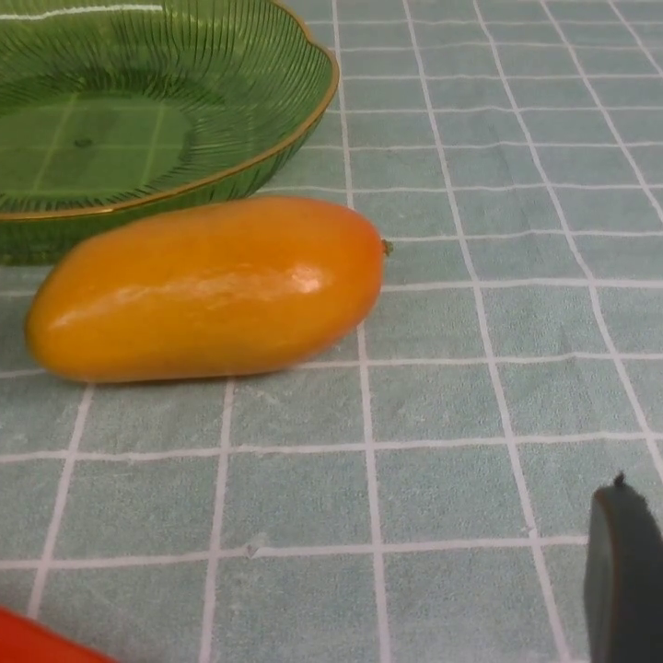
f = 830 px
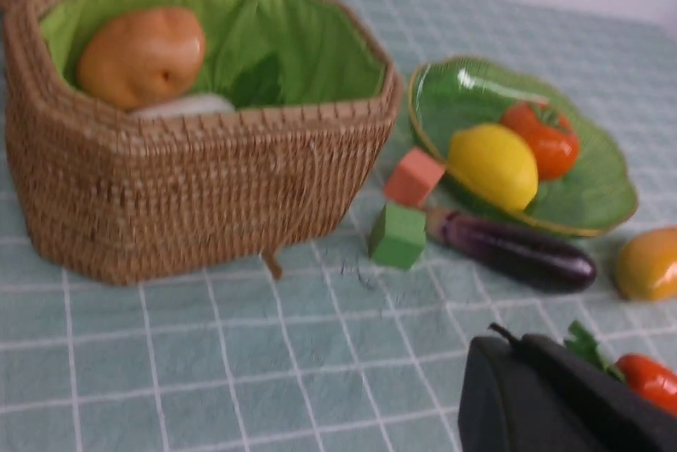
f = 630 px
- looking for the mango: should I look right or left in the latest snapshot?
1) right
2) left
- 1)
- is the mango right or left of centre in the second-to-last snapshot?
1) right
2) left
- 2)
